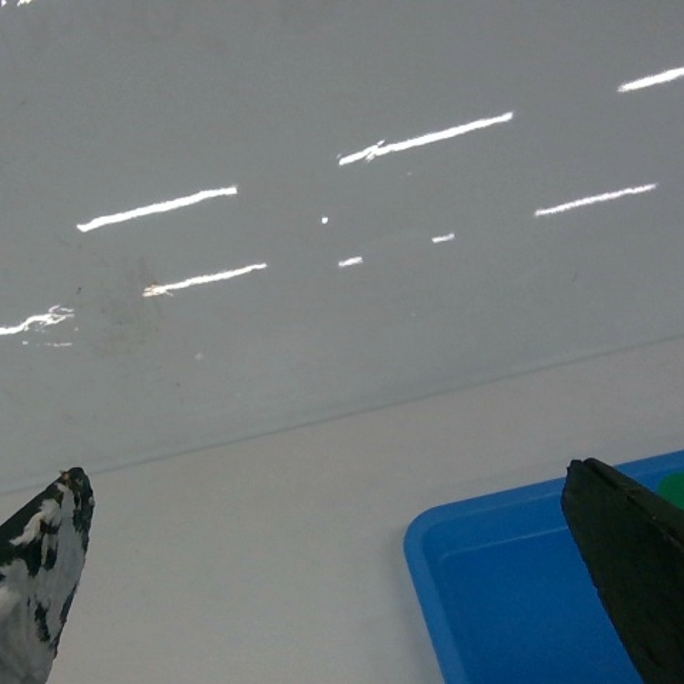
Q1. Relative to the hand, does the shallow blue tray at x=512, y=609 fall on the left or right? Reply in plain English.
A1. In this image, the shallow blue tray at x=512, y=609 sits on the gripper's right.

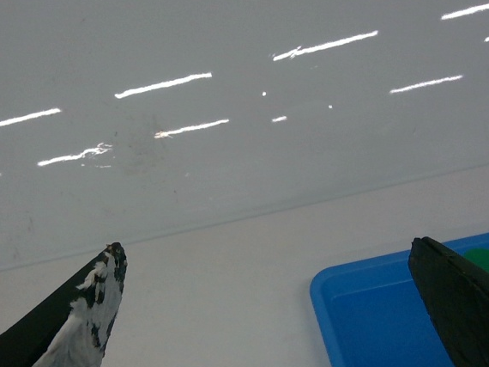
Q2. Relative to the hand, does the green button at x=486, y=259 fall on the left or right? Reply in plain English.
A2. In this image, the green button at x=486, y=259 sits on the gripper's right.

